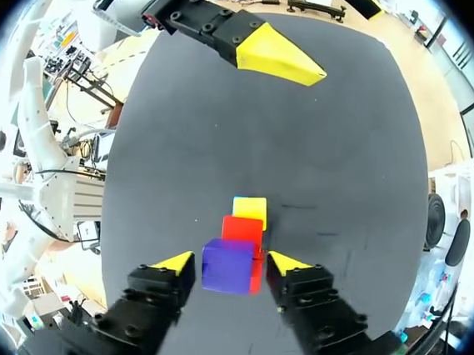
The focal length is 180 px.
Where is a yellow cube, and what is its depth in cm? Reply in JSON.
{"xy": [246, 207], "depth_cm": 15.9}
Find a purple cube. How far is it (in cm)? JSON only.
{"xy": [227, 259], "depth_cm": 9.4}
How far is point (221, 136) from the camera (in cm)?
26.2
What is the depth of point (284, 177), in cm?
24.3
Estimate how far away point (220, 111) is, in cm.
26.7
